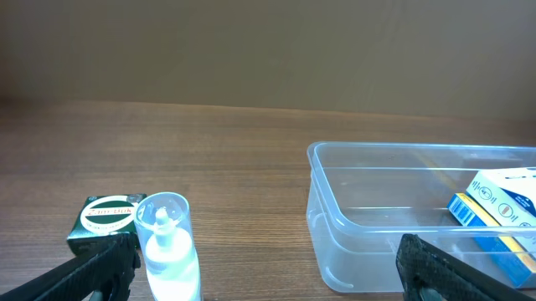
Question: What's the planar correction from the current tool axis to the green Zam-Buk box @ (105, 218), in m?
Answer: 0.170 left and 0.114 down

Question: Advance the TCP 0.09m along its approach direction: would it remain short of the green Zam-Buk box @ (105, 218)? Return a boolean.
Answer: true

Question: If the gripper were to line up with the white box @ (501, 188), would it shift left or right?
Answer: right

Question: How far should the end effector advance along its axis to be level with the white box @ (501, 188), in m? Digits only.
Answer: 0.183

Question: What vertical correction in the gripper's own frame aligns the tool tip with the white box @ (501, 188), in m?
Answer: 0.098 down

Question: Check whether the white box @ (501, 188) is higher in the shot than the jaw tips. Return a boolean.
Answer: true

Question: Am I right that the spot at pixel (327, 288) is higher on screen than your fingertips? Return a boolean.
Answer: false

